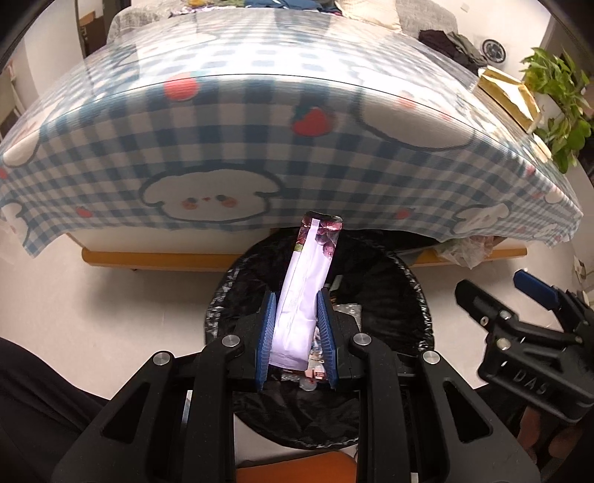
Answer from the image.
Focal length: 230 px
[request] Could you estimate how far point (411, 139) is from the camera?
[reply] 0.130 m
[request] Give the depth of point (240, 404) relative to the camera.
[reply] 0.192 m
[request] Say how far point (356, 56) is from point (210, 62).
[reply] 0.121 m
[request] Could you estimate how far point (232, 259) is from the camera?
[reply] 0.345 m
[request] please estimate depth for point (356, 56)
[reply] 0.140 m
